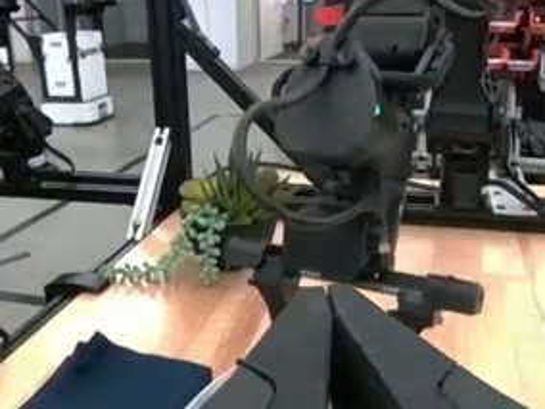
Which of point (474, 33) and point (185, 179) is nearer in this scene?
point (474, 33)

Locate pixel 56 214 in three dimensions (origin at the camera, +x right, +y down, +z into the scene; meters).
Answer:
(-1.014, 0.045, 2.894)

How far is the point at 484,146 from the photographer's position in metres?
0.702

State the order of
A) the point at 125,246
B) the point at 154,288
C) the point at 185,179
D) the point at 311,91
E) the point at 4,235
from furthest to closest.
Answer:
the point at 4,235
the point at 185,179
the point at 125,246
the point at 154,288
the point at 311,91

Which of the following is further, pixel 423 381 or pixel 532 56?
pixel 532 56

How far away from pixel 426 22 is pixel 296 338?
0.385 meters

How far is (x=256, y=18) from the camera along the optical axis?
4.624m

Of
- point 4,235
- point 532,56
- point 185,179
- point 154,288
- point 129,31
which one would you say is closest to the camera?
point 154,288

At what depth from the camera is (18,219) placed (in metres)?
2.807

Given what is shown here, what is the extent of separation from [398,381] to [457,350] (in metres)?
0.442

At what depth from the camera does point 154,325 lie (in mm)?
523

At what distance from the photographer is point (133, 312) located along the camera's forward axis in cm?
54.5

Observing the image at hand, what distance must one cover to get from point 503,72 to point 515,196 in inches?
58.84

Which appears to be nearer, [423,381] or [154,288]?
[423,381]

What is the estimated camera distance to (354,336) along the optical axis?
0.083 metres

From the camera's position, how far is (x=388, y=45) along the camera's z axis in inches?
16.48

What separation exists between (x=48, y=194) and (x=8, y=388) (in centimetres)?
43.8

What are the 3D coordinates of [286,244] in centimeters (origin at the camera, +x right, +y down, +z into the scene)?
(0.9, 2.5, 39.3)

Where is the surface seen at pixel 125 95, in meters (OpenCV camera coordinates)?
(-1.031, -0.766, 4.335)

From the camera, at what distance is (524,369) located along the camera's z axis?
0.457 metres

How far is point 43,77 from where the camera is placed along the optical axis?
3.678 m

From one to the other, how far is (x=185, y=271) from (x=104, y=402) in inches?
8.51

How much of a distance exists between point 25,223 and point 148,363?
2.555 meters
